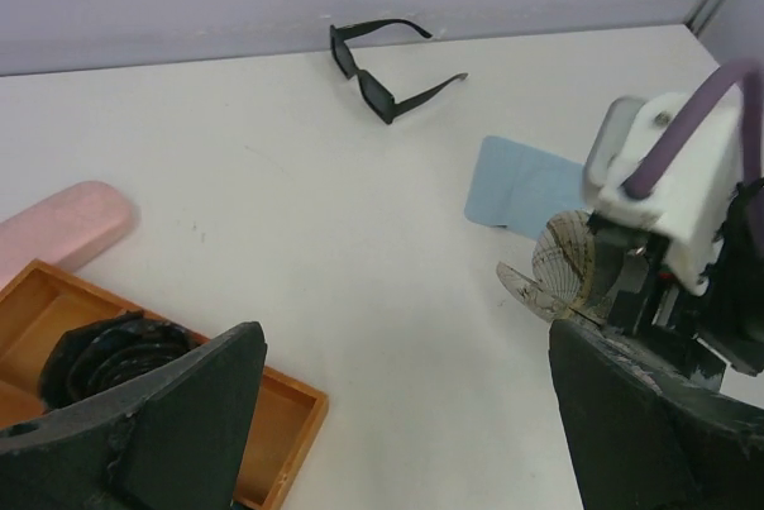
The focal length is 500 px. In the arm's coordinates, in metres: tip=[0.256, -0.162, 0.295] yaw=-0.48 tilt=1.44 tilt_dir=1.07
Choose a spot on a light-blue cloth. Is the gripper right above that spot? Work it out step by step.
Light-blue cloth: pixel (524, 185)
Going straight down, the gripper lands at: (357, 482)
Error right in the picture ≈ 0.174 m
Error up in the picture ≈ 0.315 m
Picture right, in the arm's axes = (cos(yaw), sin(yaw)) = (cos(-0.48), sin(-0.48)) = (0.887, -0.462)
Picture up, in the arm's axes = (-sin(yaw), cos(yaw)) = (0.462, 0.887)
Move = error right * picture right + error up * picture up = 0.174 * (0.887, -0.462) + 0.315 * (0.462, 0.887) = (0.300, 0.199) m
New position = tip + move = (0.256, -0.162) + (0.300, 0.199) = (0.556, 0.037) m
Length of the move = sqrt(0.300^2 + 0.199^2) = 0.360 m
Lined up (within 0.02 m)? 0.360 >= 0.02, so no
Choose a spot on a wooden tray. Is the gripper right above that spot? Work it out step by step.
Wooden tray: pixel (46, 303)
Going straight down, the gripper lands at: (357, 482)
Error right in the picture ≈ -0.266 m
Error up in the picture ≈ 0.132 m
Picture right, in the arm's axes = (cos(yaw), sin(yaw)) = (cos(-0.48), sin(-0.48)) = (0.887, -0.462)
Picture up, in the arm's axes = (-sin(yaw), cos(yaw)) = (0.462, 0.887)
Move = error right * picture right + error up * picture up = -0.266 * (0.887, -0.462) + 0.132 * (0.462, 0.887) = (-0.175, 0.240) m
New position = tip + move = (0.256, -0.162) + (-0.175, 0.240) = (0.081, 0.078) m
Length of the move = sqrt((-0.175)^2 + 0.240^2) = 0.297 m
Lined up (within 0.02 m)? 0.297 >= 0.02, so no
